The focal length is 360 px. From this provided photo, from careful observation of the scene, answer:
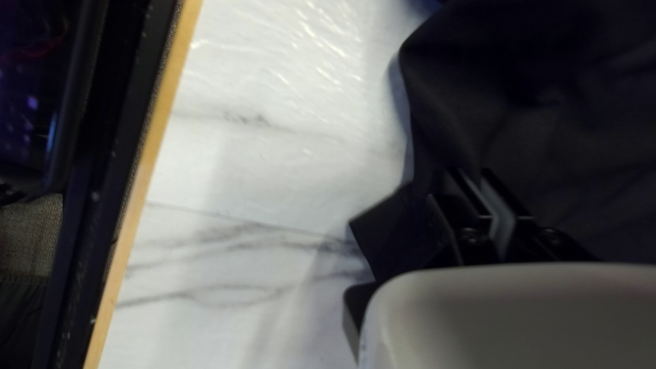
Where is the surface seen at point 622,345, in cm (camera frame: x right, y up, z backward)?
(5.1, -2.7, -6.1)

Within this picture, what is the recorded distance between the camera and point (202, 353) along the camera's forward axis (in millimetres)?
201

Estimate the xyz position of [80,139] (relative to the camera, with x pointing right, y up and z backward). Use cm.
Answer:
(-8.6, 1.7, -12.9)

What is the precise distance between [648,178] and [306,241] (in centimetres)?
19.4

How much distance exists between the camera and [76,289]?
15.8 cm

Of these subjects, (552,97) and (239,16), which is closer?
(239,16)

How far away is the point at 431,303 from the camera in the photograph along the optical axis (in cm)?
7.0

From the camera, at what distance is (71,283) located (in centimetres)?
15.8

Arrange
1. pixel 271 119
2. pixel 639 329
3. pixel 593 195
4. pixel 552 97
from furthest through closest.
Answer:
1. pixel 593 195
2. pixel 552 97
3. pixel 271 119
4. pixel 639 329

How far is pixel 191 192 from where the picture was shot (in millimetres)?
153

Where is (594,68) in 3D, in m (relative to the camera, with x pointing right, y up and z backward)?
(0.130, 0.056, -0.170)

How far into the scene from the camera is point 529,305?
6.8 centimetres

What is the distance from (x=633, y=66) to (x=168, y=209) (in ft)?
0.733

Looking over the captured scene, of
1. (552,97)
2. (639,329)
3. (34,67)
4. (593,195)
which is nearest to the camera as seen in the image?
(639,329)

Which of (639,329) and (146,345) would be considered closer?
(639,329)

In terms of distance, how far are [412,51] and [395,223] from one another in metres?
0.084

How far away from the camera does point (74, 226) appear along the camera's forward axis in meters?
0.146

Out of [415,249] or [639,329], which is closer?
[639,329]

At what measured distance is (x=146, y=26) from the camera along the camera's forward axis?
118 millimetres

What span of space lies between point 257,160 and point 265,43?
0.048 meters

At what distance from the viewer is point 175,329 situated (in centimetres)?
18.7

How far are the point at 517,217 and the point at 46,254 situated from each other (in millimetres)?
1311

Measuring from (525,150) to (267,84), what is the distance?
128 mm
